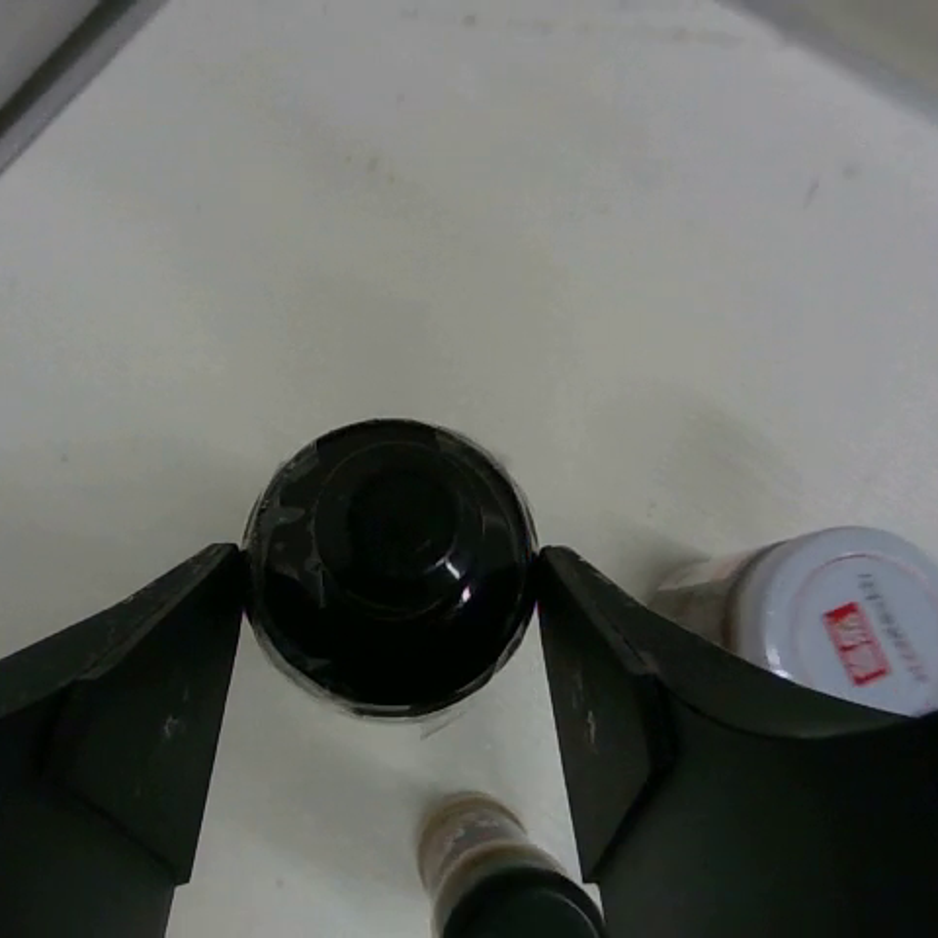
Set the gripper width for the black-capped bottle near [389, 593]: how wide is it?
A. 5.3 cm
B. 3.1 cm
A. 5.3 cm
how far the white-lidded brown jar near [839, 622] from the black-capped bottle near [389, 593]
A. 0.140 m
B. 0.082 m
A. 0.140 m
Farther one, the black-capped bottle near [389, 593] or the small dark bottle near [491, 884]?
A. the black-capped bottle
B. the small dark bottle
B. the small dark bottle
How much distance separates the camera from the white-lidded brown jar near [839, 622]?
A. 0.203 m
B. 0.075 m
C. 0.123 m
A. 0.203 m
